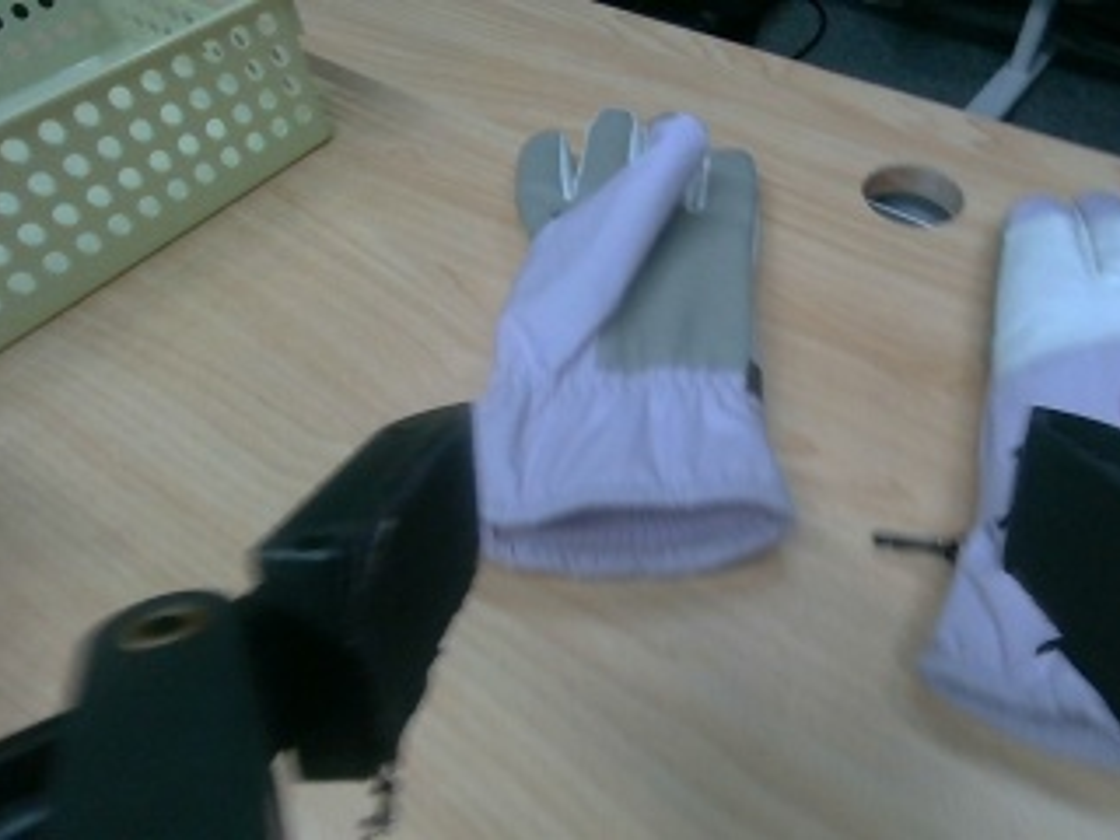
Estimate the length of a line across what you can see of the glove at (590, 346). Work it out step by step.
Real size ≈ 9.3 cm
Opposite edges: (500, 354), (751, 334)
Apparent size = √((751 - 500)² + (354 - 334)²) = 252 px
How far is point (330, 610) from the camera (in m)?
0.064
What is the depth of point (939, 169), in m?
0.389
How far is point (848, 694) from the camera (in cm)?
23.3
